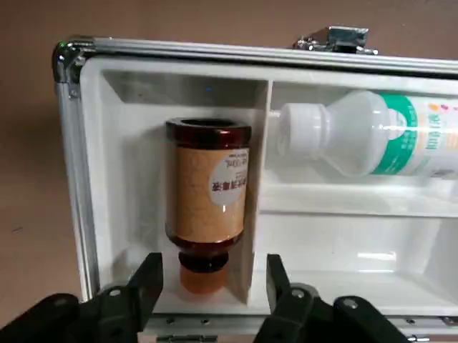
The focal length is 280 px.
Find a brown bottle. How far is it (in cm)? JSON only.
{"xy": [207, 149], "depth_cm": 12.8}
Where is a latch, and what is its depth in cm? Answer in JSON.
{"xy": [333, 38], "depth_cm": 11.9}
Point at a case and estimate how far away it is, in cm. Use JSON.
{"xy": [374, 237], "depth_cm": 19.7}
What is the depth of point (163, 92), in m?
0.156
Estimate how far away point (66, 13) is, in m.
0.213
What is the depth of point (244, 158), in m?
0.139
